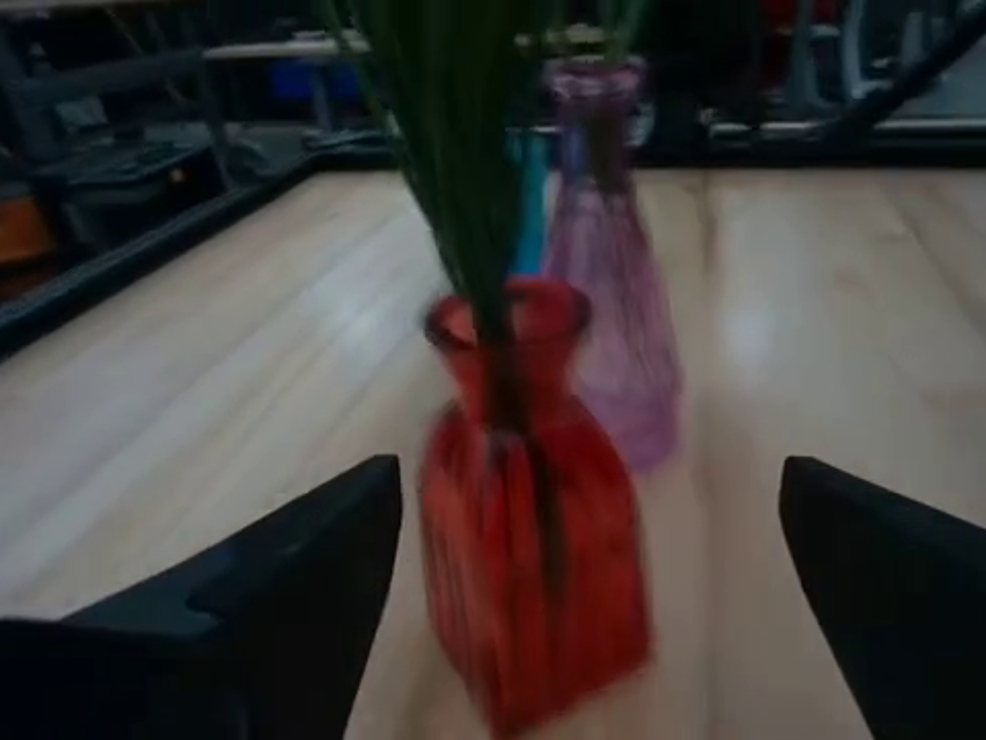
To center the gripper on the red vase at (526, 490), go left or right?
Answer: left
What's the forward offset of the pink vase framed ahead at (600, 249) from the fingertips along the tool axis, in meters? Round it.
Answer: 0.13 m
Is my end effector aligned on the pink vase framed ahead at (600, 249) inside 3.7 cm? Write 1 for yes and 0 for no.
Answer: 1
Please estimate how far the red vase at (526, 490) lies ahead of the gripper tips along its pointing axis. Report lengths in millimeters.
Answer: 35 mm
